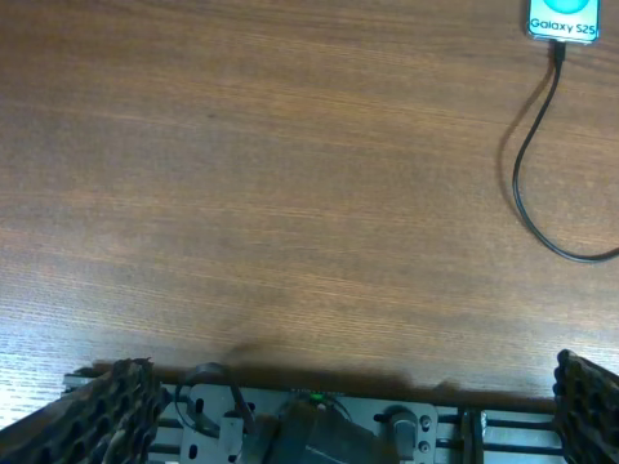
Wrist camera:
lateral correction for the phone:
right
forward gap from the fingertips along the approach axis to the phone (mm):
381
